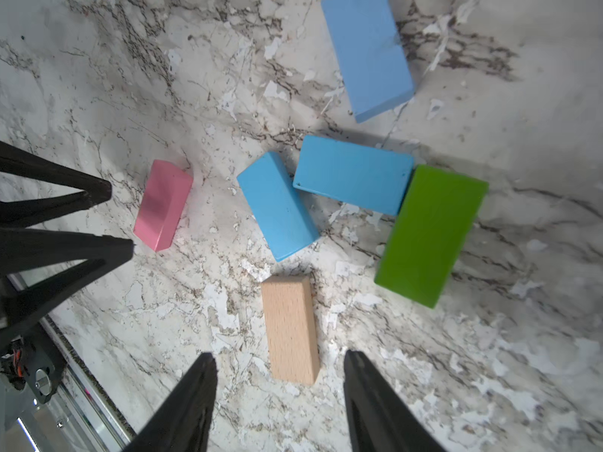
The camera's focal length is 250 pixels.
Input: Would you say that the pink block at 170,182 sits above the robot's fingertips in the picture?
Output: Yes.
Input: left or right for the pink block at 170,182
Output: I'd say left.
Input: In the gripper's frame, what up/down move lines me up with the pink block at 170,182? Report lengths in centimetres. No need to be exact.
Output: You'd move 3 cm up.
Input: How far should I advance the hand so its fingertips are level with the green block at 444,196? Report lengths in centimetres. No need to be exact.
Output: Looks like 5 cm.
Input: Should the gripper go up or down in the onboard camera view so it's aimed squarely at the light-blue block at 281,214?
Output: Up, in the image.
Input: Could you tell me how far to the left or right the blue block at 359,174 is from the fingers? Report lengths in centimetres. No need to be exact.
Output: I'd say 4 cm right.
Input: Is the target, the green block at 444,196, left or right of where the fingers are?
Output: The answer is right.
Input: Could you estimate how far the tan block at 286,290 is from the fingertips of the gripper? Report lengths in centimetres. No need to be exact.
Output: Something like 6 cm.
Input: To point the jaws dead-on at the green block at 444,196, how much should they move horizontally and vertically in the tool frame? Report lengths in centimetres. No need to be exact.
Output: You'd move 8 cm right and 5 cm up.
